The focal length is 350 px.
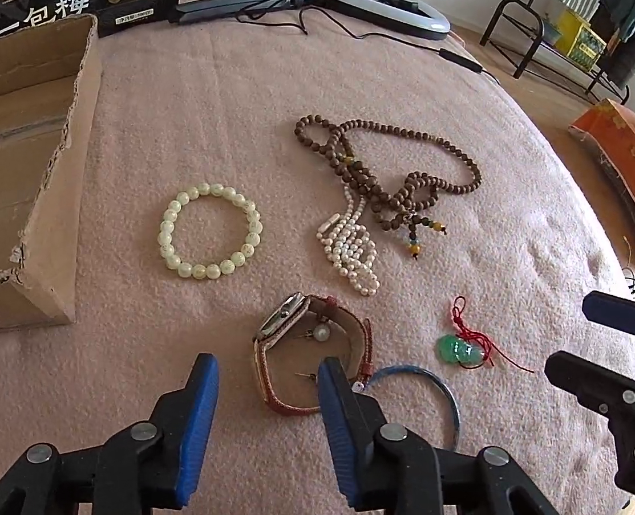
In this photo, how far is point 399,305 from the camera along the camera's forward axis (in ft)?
0.648

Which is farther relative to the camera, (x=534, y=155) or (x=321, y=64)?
(x=534, y=155)

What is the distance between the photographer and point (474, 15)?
1.590 meters

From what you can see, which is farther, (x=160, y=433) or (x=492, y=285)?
(x=492, y=285)

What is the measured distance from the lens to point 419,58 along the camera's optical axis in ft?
1.290

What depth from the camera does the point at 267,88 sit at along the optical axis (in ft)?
0.898

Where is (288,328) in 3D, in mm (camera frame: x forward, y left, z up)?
(162, 13, -33)

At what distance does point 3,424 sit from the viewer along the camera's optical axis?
10.7 cm

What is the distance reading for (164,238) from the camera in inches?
6.89

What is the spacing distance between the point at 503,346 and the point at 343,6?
0.470 metres

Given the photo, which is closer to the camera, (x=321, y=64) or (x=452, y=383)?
(x=452, y=383)

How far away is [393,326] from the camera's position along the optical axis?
7.49 inches

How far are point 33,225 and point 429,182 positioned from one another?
23.4 cm

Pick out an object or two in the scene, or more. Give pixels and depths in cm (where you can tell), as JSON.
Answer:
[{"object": "pink blanket", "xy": [206, 87], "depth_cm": 25.8}, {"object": "white pearl strand", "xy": [350, 247]}]

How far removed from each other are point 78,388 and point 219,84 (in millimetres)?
251

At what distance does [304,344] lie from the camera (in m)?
0.173

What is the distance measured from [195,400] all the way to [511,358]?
203 mm

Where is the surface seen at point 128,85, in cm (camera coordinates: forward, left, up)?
(24.3, 15.4, 15.1)
